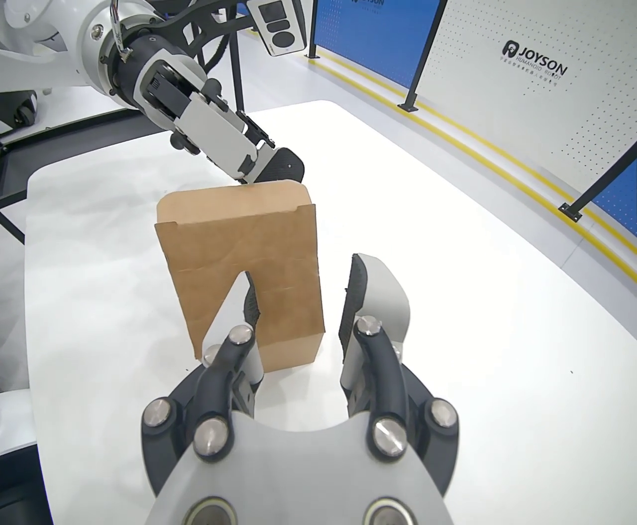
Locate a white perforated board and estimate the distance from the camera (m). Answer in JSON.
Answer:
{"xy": [498, 98], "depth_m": 1.440}

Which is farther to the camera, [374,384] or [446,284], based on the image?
[446,284]

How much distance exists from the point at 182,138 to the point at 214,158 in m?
0.050

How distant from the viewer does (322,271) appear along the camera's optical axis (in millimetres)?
286

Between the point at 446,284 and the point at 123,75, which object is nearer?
the point at 123,75

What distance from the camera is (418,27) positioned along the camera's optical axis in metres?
1.563

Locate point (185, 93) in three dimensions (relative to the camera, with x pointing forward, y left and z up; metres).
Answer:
(0.155, 0.082, 0.118)

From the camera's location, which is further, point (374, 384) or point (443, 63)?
point (443, 63)

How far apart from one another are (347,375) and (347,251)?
0.738 feet

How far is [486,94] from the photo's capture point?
1.475 m

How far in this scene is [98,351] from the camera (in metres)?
0.220

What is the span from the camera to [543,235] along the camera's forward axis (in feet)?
4.173

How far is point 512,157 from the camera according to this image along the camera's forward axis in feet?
5.181

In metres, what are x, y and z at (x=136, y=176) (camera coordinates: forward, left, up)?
(0.353, 0.257, 0.137)

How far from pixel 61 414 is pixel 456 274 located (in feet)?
1.388

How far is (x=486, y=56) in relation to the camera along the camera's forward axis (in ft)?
4.477

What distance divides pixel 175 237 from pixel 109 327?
18.9cm

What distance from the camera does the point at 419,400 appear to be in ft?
0.236
